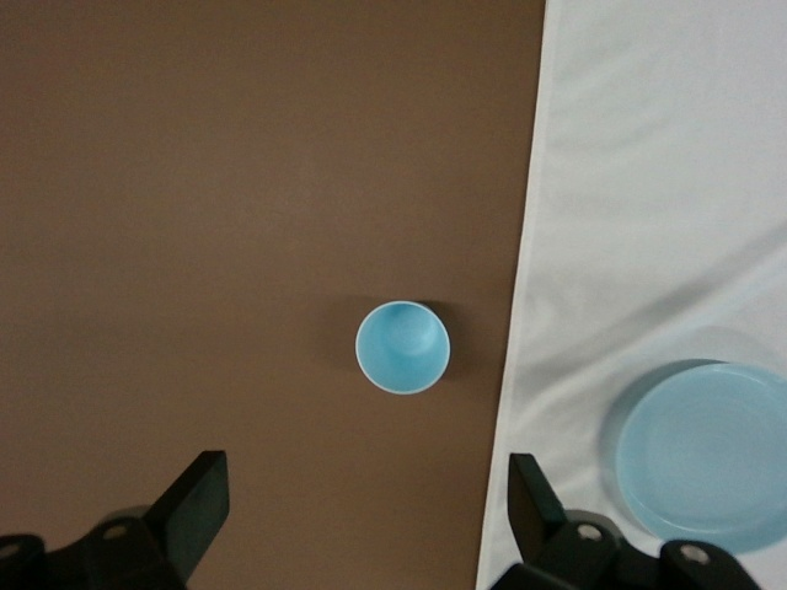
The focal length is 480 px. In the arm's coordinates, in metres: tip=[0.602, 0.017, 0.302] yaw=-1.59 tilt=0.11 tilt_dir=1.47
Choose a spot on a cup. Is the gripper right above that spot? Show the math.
Cup: pixel (402, 344)
Where the gripper would land: (421, 341)
Error right in the image: about -0.018 m
Error up in the image: about -0.003 m
Image right, in the arm's axes = (cos(yaw), sin(yaw)) = (cos(-1.59), sin(-1.59)) = (-0.019, -1.000)
Image up, in the arm's axes = (-sin(yaw), cos(yaw)) = (1.000, -0.019)
Move = error right * image right + error up * image up = -0.018 * (-0.019, -1.000) + (-0.003) * (1.000, -0.019) = (-0.003, 0.018) m
Target = tip + move = (0.602, 0.017) + (-0.003, 0.018) = (0.599, 0.035) m
Length of the move = sqrt((-0.003)^2 + 0.018^2) = 0.018 m
Lined up (within 0.02 m)? 0.018 < 0.02, so yes
